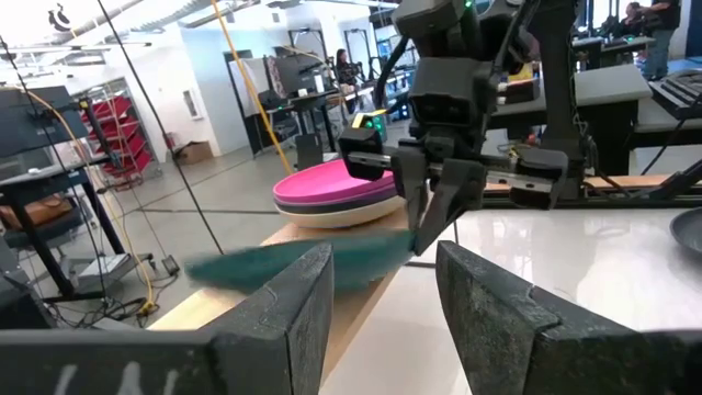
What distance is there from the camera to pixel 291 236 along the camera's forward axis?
1.550 feet

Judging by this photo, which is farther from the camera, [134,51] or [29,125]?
[134,51]

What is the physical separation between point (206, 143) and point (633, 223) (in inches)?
226.95

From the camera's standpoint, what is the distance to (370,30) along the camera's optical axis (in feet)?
16.813

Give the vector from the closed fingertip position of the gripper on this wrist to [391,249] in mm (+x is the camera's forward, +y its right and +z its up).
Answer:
(154, 17, -17)

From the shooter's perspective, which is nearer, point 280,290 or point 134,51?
point 280,290

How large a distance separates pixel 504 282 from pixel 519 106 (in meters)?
1.062

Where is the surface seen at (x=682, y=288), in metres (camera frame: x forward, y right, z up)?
(0.445, 0.416, -0.110)

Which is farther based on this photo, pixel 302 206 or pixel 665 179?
pixel 665 179

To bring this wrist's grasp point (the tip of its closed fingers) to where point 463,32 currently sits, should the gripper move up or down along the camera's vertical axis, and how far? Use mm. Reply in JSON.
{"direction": "up", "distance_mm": 154}

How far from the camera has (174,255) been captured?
2713 millimetres

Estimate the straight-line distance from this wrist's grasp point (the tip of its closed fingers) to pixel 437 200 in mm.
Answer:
179

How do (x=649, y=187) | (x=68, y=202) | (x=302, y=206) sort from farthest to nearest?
(x=68, y=202), (x=649, y=187), (x=302, y=206)

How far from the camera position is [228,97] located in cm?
553.2

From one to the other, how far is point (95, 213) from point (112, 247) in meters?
0.282

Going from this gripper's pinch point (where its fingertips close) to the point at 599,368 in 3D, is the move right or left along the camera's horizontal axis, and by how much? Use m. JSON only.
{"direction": "right", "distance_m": 0.021}

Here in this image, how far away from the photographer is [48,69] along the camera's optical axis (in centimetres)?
454.2

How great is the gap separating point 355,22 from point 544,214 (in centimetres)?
517.0

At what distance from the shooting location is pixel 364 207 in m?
0.405

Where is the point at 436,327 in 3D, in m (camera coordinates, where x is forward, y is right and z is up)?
(0.475, 0.110, -0.170)

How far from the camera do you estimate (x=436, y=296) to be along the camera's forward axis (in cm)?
53.4

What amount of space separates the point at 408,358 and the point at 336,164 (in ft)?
0.953

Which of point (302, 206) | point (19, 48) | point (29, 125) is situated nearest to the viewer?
point (302, 206)

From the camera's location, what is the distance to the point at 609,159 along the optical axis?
90.1 centimetres

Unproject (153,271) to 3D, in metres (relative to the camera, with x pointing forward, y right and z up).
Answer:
(2.566, -1.462, -0.514)

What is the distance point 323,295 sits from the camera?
8.6 cm

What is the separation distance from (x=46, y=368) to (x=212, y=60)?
19.956 ft
